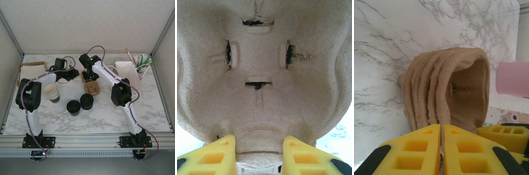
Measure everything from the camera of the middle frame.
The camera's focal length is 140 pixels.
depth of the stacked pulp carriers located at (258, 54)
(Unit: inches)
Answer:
approximately 4.4 in
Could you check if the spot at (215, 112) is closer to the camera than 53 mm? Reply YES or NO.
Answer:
NO
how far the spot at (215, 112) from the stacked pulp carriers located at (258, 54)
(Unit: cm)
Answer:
approximately 5.3 cm
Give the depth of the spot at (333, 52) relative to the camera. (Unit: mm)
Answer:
approximately 77 mm
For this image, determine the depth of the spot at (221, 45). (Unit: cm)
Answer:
approximately 9.9 cm
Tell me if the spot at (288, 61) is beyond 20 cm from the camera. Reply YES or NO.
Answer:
NO
